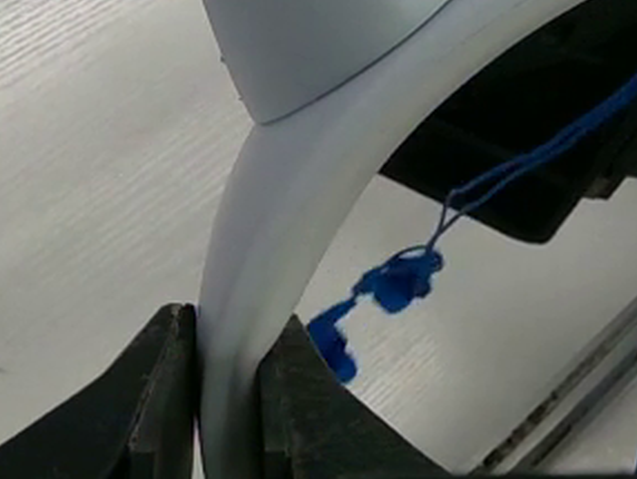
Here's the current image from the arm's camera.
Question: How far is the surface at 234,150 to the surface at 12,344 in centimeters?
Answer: 13.9 centimetres

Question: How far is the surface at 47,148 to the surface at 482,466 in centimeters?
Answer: 27.3 centimetres

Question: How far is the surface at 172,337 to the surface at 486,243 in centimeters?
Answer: 36.7 centimetres

